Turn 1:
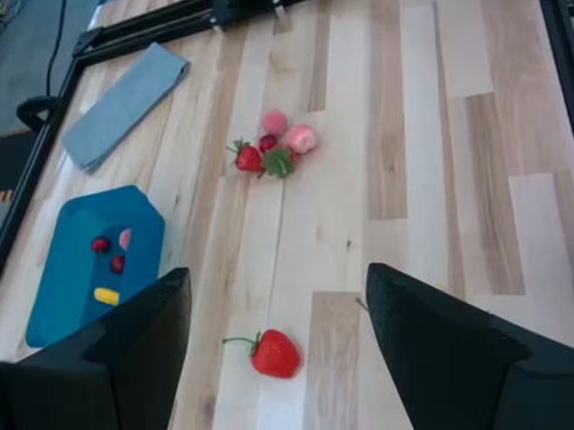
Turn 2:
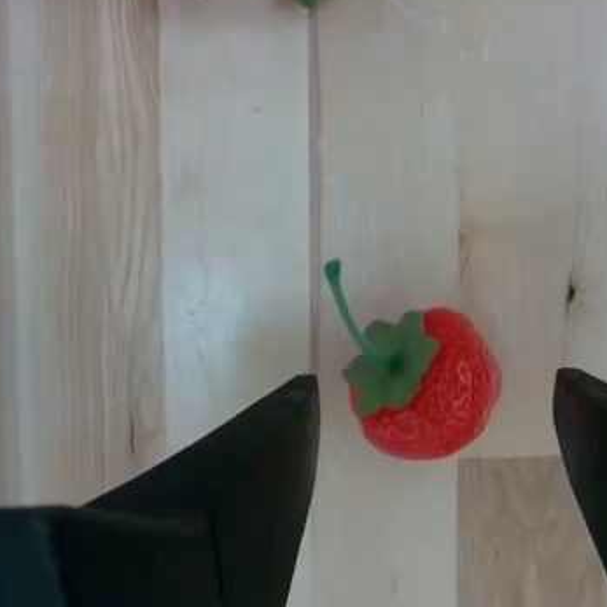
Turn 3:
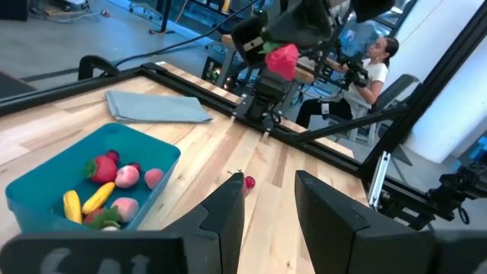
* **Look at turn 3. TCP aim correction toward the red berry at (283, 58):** 2.5 centimetres right, 4.7 centimetres up
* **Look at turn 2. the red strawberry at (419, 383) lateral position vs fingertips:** 0.1 centimetres left
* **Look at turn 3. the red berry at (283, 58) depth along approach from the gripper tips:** 14.7 centimetres
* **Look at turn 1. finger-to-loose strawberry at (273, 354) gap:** 27.4 centimetres
